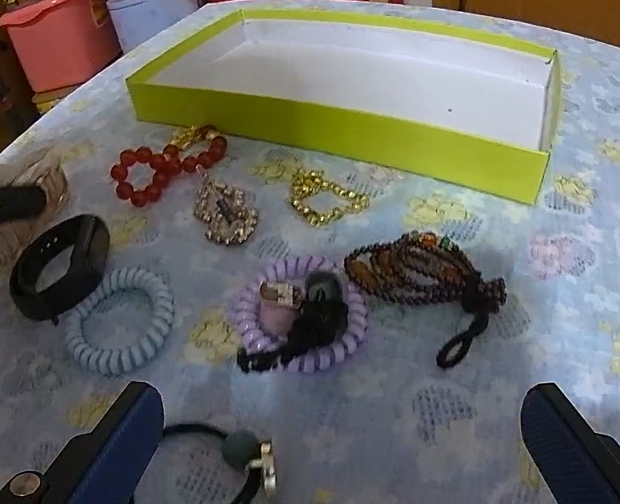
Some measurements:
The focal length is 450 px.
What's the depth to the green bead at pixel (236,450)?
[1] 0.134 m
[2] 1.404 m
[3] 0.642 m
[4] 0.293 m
[1]

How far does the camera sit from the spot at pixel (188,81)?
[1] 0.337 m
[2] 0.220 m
[1]

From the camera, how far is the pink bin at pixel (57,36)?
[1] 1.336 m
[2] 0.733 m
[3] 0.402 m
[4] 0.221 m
[2]

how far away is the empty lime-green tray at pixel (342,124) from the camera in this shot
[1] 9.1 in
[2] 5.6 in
[1]

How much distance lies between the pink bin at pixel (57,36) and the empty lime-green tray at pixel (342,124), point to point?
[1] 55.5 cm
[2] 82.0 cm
[2]

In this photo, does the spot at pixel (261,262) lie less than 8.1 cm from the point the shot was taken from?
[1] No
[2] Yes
[1]

